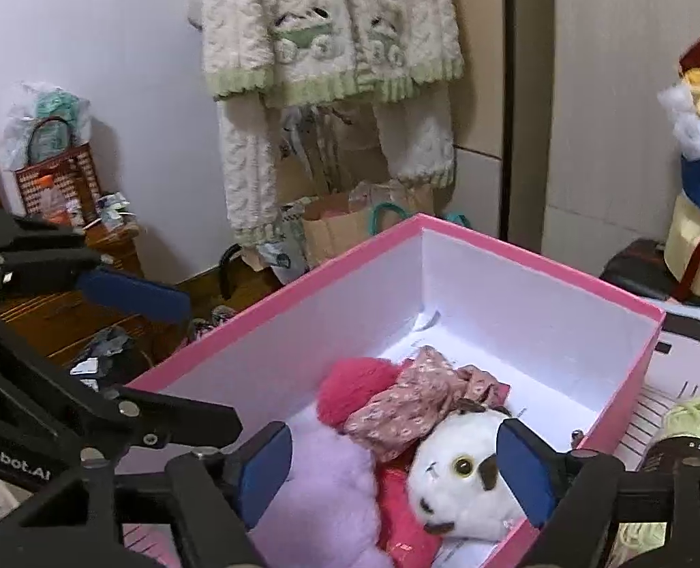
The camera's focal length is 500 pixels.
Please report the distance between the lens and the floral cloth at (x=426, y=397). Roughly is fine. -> 28cm
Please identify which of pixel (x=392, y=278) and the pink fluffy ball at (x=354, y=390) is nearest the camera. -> the pink fluffy ball at (x=354, y=390)
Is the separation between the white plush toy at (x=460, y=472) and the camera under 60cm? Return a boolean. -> true
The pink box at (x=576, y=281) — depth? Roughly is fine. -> 31cm
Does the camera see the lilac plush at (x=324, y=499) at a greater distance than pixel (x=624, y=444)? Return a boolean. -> false
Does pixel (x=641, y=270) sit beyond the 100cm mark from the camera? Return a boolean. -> false
